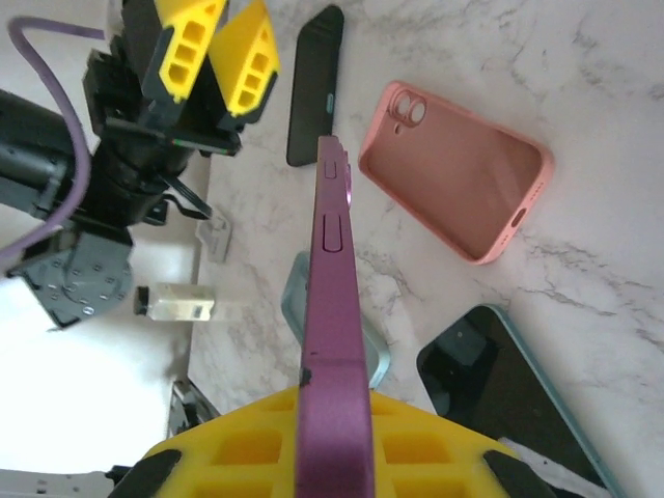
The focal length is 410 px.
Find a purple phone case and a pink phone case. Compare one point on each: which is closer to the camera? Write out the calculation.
Purple phone case: at (335, 433), depth ≈ 5.7 cm
Pink phone case: at (464, 173), depth ≈ 25.4 cm
Comparison: 5.7 < 25.4
Answer: purple phone case
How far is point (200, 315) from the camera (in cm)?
60.7
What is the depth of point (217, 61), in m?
0.256
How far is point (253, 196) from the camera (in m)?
0.528
